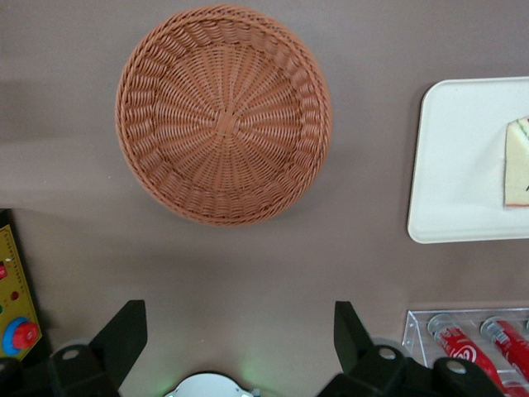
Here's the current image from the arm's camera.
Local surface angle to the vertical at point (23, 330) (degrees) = 1
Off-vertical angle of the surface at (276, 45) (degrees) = 25
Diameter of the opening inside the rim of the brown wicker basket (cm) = 27.2
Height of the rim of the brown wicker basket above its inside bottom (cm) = 4.8
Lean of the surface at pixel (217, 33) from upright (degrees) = 30
